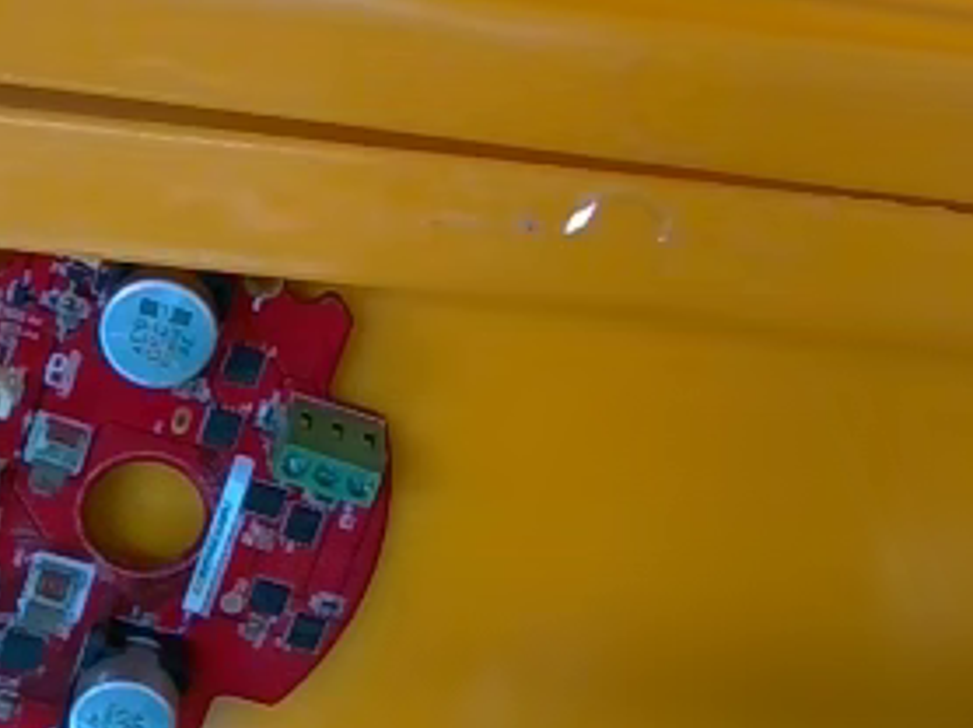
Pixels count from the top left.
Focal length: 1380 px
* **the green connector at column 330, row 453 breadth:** 1.6 centimetres
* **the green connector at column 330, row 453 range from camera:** 20.3 centimetres
